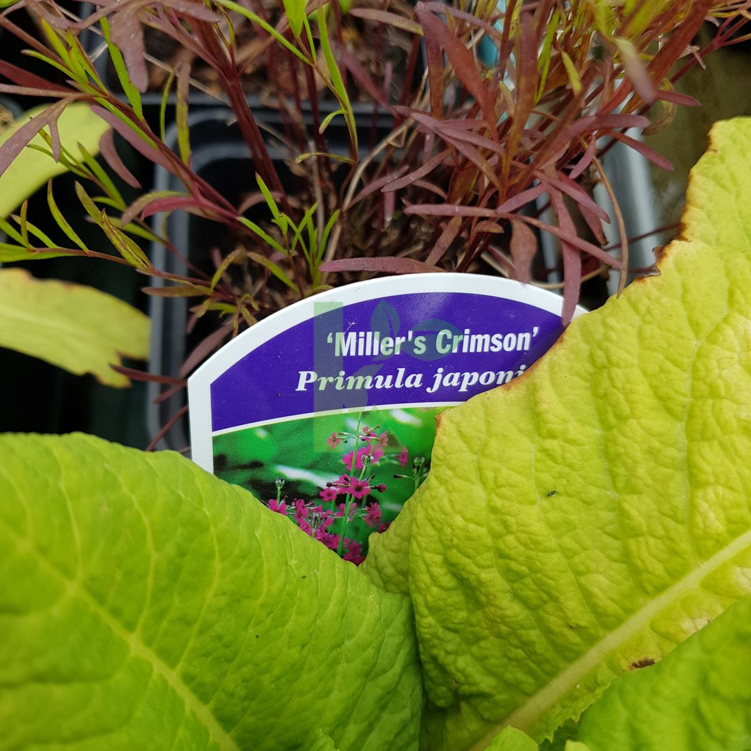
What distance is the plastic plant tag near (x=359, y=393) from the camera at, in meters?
Looks like 0.196 m.

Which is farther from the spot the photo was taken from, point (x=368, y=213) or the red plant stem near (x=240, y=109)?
That's point (x=368, y=213).

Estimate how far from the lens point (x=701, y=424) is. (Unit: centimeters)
Its depth is about 17.1 cm.

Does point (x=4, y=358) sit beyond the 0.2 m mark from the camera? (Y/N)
Y.

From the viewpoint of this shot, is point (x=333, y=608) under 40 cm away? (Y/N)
Y.

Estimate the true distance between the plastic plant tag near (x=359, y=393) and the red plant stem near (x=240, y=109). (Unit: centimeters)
~5.8 cm

